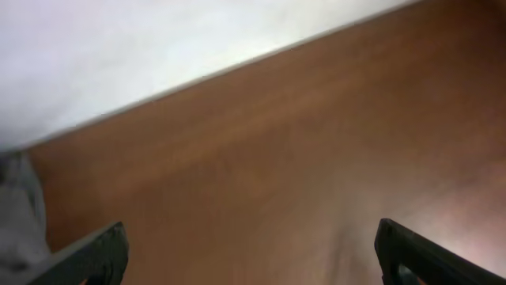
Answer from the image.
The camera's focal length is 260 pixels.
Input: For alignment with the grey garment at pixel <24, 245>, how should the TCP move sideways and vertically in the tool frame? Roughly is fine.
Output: left: 11 inches and down: 7 inches
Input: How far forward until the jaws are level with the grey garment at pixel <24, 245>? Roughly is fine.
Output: roughly 6 inches
